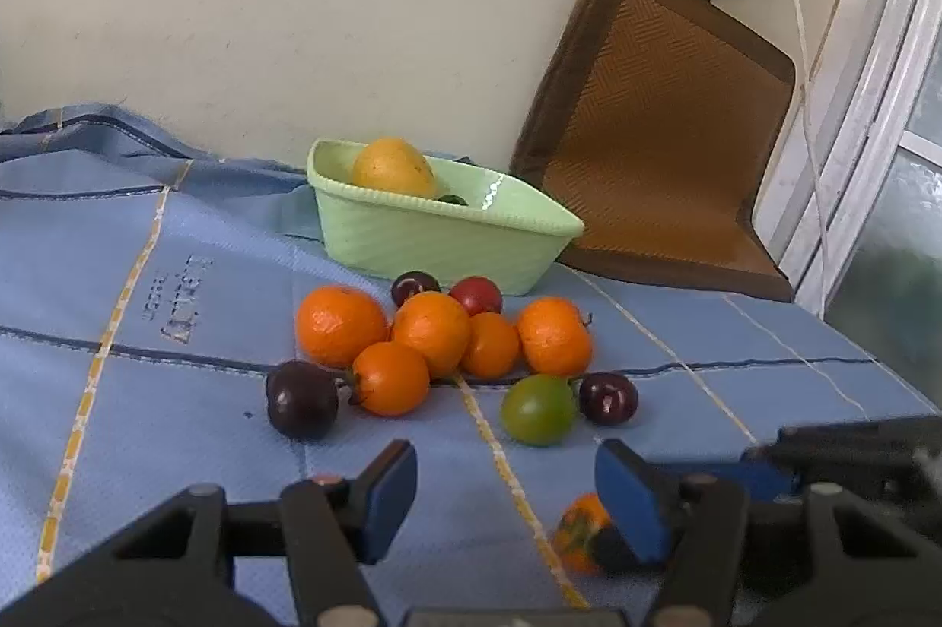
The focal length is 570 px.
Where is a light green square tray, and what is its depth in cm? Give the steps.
Pixel: (510, 229)
Edge pixels: (316, 200), (565, 246)
Size in the image = √((565 - 316)² + (246 - 200)²) = 253 px
Physical size ≈ 15.1 cm
Depth = focal length × physical size / size in the image = 570 × 15.1 / 253 = 34.0 cm
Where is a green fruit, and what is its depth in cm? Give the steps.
Pixel: (540, 407)
Edge pixels: (501, 410), (576, 410)
Size in the image = 576 - 501 = 75 px
Physical size ≈ 3.1 cm
Depth = focal length × physical size / size in the image = 570 × 3.1 / 75 = 23.6 cm
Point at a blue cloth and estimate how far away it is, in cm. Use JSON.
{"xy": [33, 297], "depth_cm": 19.2}
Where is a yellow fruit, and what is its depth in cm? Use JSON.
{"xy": [388, 163], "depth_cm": 38.8}
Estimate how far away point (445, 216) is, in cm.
30.6
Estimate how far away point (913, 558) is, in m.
0.063
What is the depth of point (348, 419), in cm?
20.9
